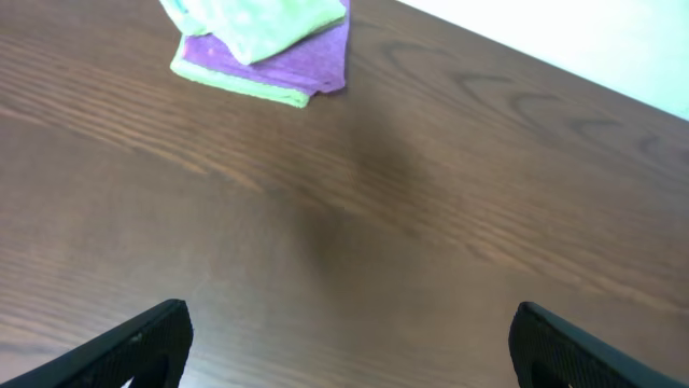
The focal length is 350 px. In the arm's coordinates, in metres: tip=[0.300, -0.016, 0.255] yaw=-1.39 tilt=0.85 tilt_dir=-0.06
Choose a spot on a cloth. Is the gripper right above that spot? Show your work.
Cloth: pixel (259, 26)
Going straight down, the gripper lands at: (272, 324)
Gap right in the picture ~ -0.042 m
Gap up in the picture ~ 0.266 m
Picture right, in the arm's axes = (cos(yaw), sin(yaw)) = (cos(-1.39), sin(-1.39)) = (0.180, -0.984)
Picture up, in the arm's axes = (-sin(yaw), cos(yaw)) = (0.984, 0.180)
Move = gap right * picture right + gap up * picture up = -0.042 * (0.180, -0.984) + 0.266 * (0.984, 0.180) = (0.254, 0.089) m
New position = tip + move = (0.300, -0.016) + (0.254, 0.089) = (0.554, 0.073) m
Distance to move = sqrt(0.254**2 + 0.089**2) = 0.269 m
Lined up (within 0.02 m)? 0.269 >= 0.02, so no
